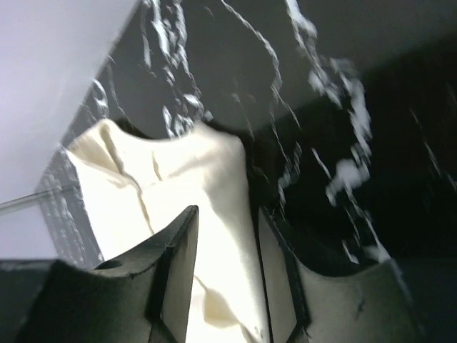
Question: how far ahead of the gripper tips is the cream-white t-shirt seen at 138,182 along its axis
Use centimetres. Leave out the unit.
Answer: 7.1

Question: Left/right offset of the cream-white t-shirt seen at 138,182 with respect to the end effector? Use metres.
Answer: 0.079 left

